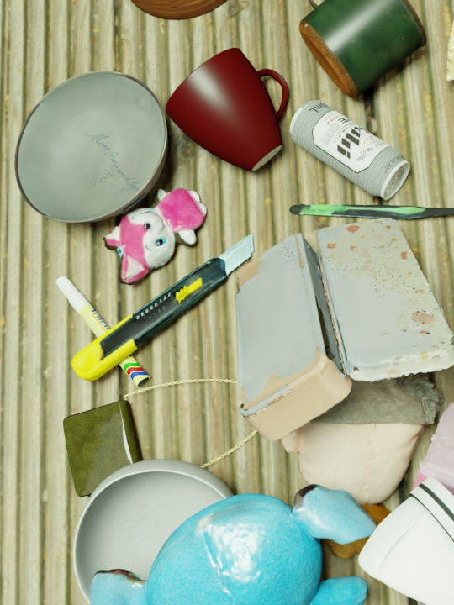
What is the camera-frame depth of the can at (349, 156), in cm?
67.6
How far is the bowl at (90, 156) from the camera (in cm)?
71.7
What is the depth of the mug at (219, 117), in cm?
69.4
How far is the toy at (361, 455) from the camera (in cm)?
61.1
